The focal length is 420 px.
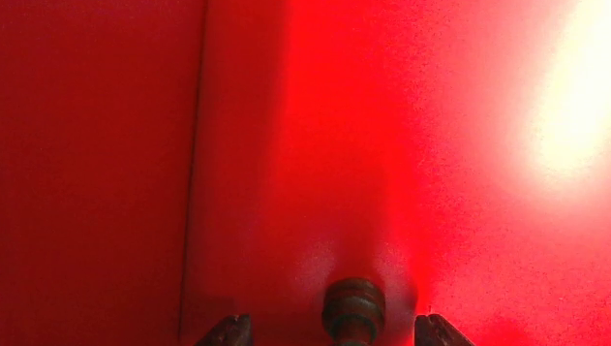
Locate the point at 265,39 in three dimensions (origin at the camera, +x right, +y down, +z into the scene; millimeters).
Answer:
(-7, -25, 79)

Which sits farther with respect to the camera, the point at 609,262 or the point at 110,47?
the point at 609,262

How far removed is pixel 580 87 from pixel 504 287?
0.152ft

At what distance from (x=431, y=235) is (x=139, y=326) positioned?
0.06m

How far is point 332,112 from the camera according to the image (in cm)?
8.3

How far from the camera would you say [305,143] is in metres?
0.09

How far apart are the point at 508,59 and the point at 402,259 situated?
4.7cm

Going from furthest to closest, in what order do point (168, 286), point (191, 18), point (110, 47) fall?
point (168, 286)
point (191, 18)
point (110, 47)

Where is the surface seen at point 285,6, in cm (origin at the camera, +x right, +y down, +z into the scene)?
(-0.4, -3.0, 7.7)

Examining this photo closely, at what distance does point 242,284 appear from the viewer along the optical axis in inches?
4.14

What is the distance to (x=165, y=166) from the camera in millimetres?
78

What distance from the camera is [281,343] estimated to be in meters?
0.11

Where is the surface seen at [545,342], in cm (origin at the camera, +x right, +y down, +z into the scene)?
(5.9, 4.2, 9.8)

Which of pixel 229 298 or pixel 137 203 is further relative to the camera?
pixel 229 298

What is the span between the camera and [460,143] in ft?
0.27

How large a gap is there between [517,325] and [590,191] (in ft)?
0.12

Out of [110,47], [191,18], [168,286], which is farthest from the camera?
[168,286]

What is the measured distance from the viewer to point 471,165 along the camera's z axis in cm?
8.3

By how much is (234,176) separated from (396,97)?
38 millimetres

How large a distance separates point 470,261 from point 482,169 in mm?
23

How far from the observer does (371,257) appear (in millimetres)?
96

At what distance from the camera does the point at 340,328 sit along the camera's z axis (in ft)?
0.30

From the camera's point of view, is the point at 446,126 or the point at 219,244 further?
the point at 219,244
